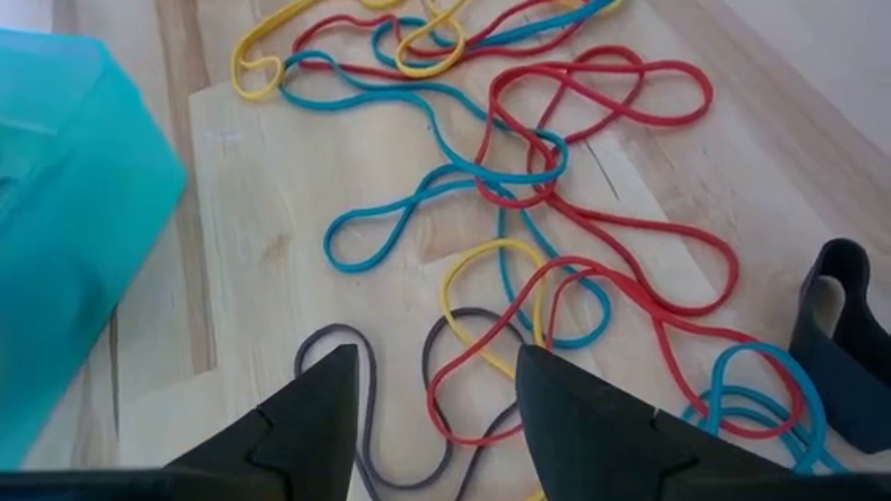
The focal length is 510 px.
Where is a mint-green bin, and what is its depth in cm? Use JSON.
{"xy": [32, 93], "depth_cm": 24.2}
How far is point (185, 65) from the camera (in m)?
0.277
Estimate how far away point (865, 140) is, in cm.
17.9
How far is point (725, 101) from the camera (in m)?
0.197
